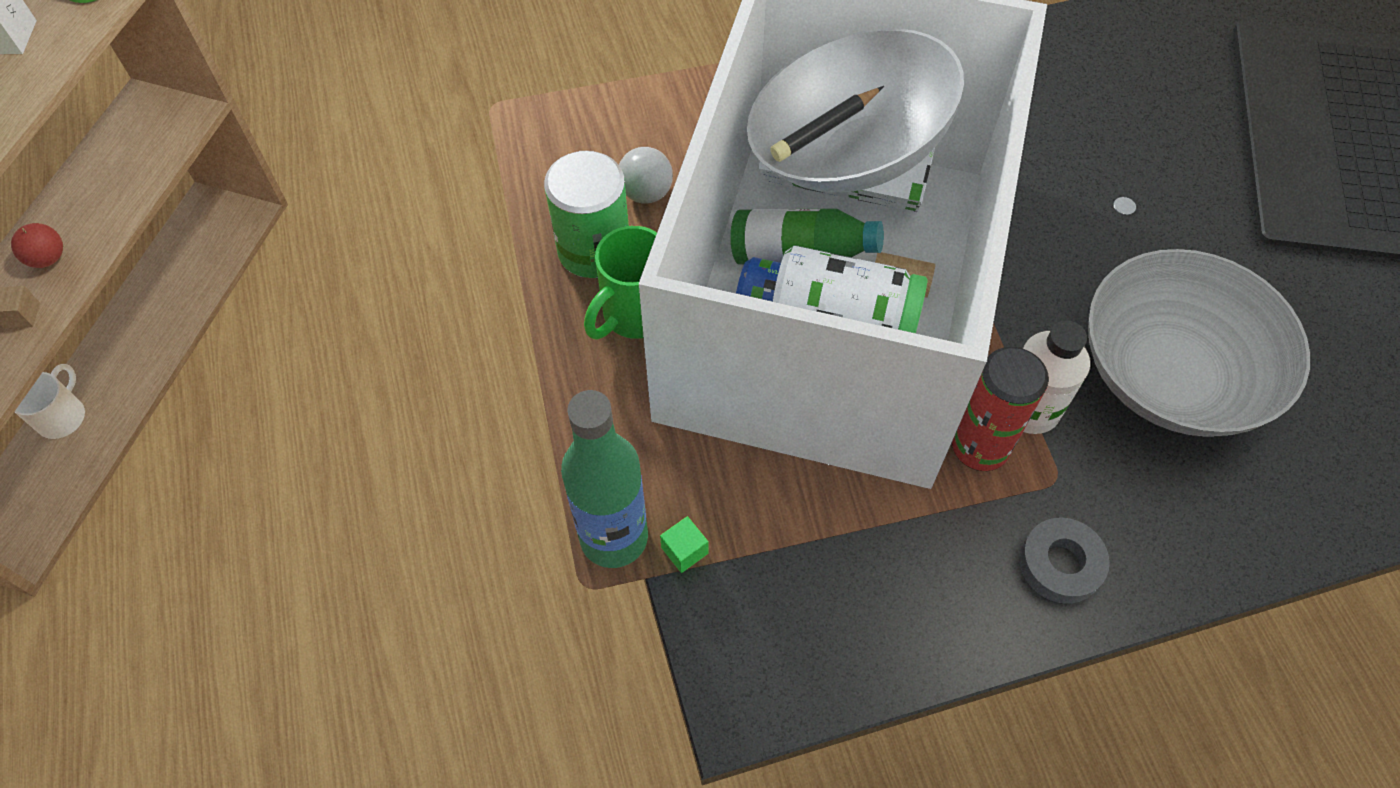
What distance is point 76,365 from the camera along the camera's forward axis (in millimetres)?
1981

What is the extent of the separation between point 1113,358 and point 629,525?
492 millimetres

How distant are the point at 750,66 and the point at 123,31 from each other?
1.326 metres

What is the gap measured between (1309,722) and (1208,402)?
3.110 feet

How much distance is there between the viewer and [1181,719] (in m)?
1.680

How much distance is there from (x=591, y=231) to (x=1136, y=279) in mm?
518

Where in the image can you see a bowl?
[1197, 343]

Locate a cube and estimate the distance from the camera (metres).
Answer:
(684, 544), 0.921 metres

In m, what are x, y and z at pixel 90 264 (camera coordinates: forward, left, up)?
(1.747, 0.972, 0.206)

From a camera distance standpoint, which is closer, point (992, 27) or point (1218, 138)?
point (992, 27)

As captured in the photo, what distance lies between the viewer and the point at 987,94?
105.5 centimetres

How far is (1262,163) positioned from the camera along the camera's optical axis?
114.6 cm

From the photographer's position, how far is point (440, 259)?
2.112m

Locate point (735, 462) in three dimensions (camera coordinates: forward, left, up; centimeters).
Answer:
(99.0, -3.2, -6.2)

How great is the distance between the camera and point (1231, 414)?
99.7 cm

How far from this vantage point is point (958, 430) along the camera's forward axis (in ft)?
3.177

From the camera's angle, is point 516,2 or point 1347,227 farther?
point 516,2

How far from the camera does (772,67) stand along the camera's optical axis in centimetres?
109.9
